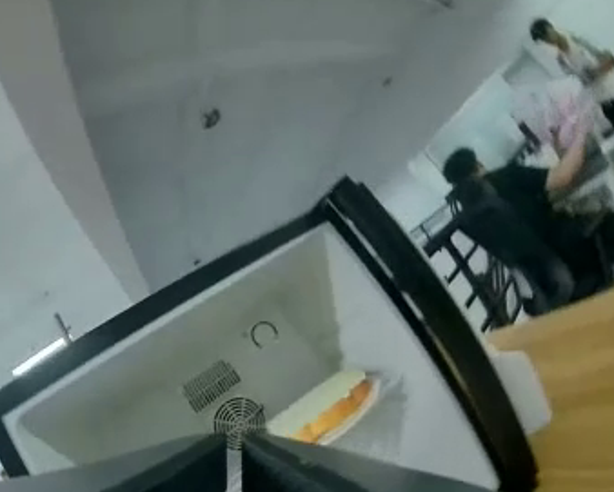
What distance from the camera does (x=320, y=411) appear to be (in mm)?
253

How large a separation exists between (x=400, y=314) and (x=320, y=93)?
3956 millimetres

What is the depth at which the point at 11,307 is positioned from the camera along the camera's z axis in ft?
7.300

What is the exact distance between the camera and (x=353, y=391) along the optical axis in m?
0.268

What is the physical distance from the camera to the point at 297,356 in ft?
1.402

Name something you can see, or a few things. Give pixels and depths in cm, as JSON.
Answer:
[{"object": "food", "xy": [336, 405], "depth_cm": 25.5}]

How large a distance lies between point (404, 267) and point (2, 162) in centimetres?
280.0

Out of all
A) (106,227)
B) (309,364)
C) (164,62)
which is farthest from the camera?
(164,62)

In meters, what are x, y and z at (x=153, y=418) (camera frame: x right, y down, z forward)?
(-0.207, 0.240, 0.291)

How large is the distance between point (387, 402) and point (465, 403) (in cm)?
9.5

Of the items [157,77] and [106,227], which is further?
[157,77]

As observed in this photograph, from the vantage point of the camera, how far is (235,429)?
32.5 cm

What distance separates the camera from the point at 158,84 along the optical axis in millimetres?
2075

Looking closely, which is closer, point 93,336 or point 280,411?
point 93,336

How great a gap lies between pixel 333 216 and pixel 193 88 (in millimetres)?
2742

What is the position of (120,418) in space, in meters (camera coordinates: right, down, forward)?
(-0.244, 0.230, 0.263)

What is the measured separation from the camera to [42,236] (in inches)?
84.02

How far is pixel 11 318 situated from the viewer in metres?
2.299
